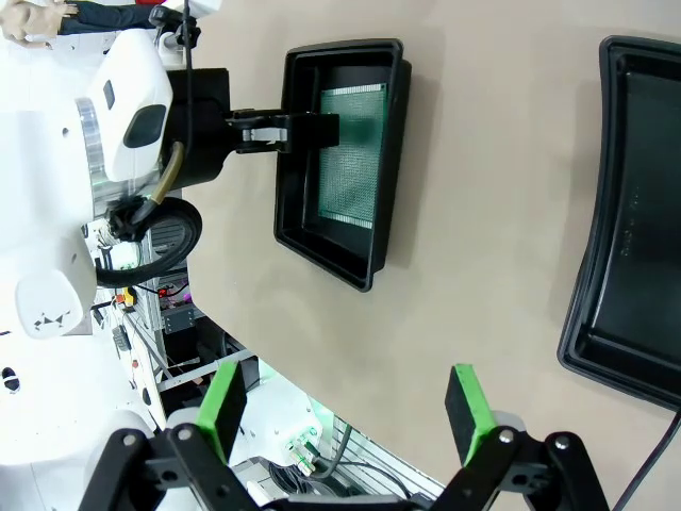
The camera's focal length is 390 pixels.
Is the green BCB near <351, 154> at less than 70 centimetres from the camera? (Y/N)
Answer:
Y
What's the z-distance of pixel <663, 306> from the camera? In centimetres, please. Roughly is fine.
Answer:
17 centimetres
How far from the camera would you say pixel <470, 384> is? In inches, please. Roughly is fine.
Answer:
5 inches
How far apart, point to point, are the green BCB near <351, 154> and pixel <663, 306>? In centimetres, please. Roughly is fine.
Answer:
26 centimetres
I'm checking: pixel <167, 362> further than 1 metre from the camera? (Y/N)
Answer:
Y
